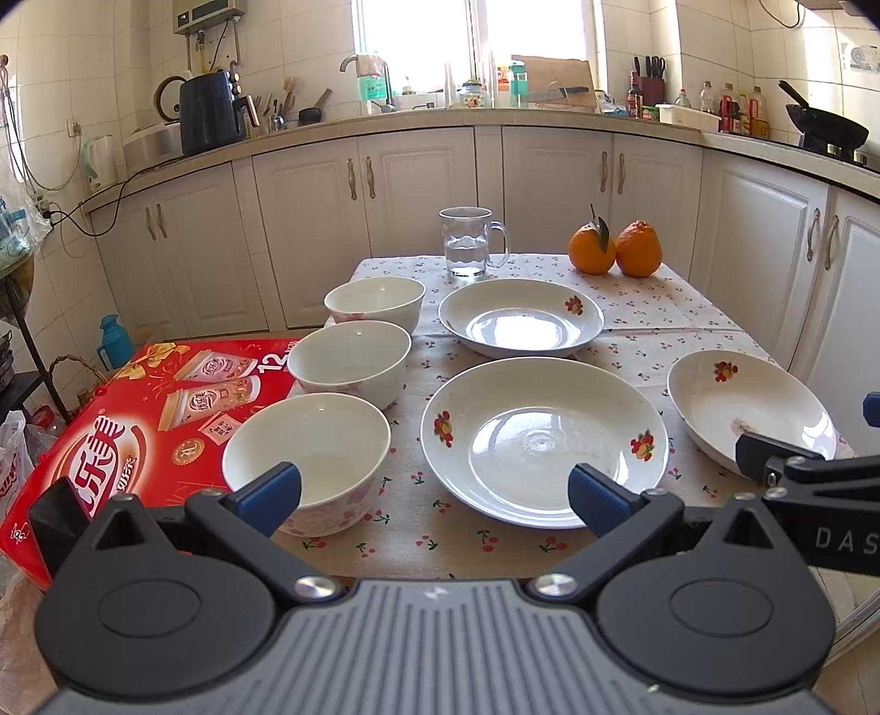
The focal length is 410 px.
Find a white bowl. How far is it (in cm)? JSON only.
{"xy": [505, 430], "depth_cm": 31.7}
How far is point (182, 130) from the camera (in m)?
1.07
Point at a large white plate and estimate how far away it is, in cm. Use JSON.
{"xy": [502, 316], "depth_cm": 48.5}
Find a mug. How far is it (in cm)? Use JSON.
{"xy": [466, 224], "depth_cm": 55.8}
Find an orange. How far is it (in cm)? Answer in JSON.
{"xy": [639, 254], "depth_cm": 57.5}
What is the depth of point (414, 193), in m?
1.24
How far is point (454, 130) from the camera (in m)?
1.12
